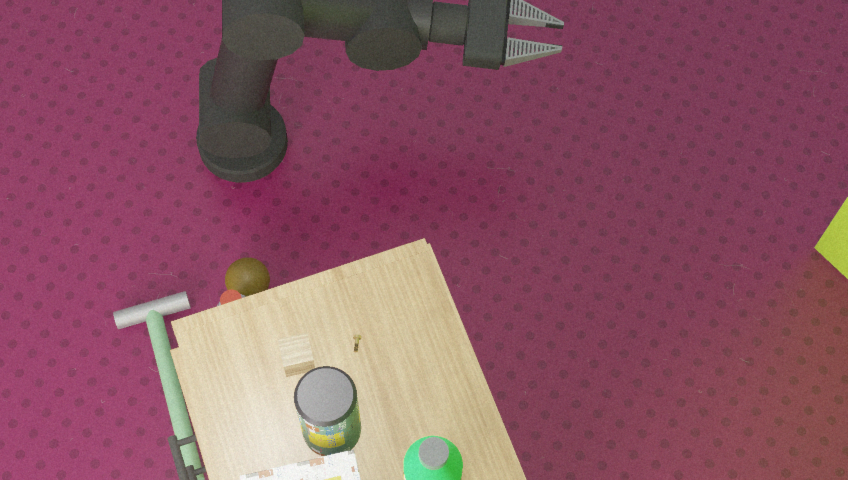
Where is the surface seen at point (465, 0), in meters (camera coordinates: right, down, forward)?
(0.070, -0.406, 2.188)

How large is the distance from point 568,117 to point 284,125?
45.7 cm

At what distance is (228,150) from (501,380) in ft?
1.766

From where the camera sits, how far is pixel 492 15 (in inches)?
72.30

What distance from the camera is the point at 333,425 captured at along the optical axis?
1329mm

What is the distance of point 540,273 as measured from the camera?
1.971 m

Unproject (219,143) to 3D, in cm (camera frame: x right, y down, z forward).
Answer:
(-30.7, -14.5, 194.0)

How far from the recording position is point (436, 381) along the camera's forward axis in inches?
58.03

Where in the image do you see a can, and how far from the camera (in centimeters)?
[328, 410], 133.1 centimeters

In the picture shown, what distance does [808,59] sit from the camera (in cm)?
214.1

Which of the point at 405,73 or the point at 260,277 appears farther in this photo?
the point at 405,73

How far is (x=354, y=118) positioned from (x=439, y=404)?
0.744 m

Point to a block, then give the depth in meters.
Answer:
(296, 354), 1.450 meters

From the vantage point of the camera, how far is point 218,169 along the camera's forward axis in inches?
79.08

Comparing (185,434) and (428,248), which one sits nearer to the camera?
(428,248)

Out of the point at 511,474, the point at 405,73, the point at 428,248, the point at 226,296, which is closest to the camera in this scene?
the point at 511,474

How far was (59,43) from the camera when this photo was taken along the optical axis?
214.5 cm

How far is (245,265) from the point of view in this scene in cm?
190.1

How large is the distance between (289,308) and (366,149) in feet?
1.963
